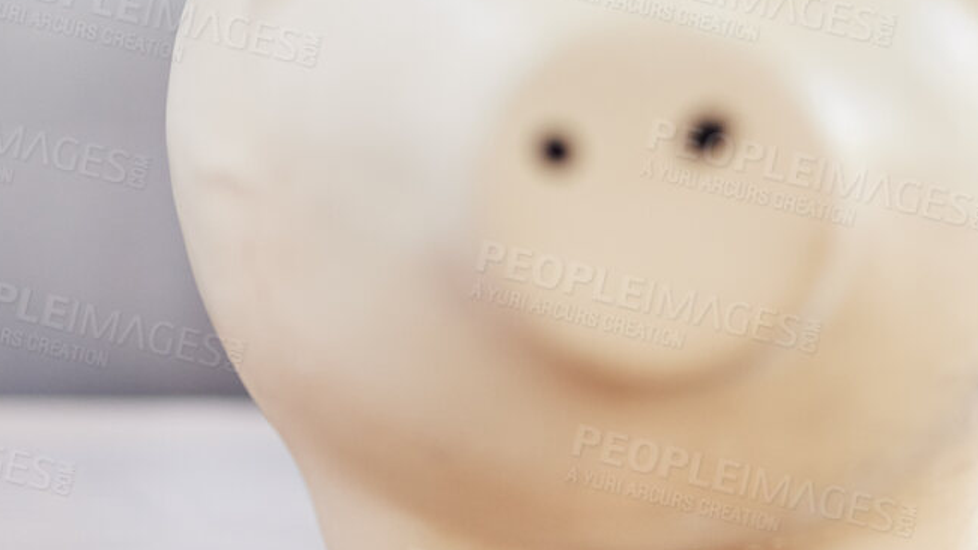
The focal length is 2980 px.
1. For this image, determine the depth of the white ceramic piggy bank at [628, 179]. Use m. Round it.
0.34
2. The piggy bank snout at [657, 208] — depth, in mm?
336
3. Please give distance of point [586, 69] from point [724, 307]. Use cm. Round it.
3
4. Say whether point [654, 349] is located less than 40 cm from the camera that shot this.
Yep
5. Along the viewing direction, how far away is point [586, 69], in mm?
335
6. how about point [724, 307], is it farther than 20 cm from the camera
Yep
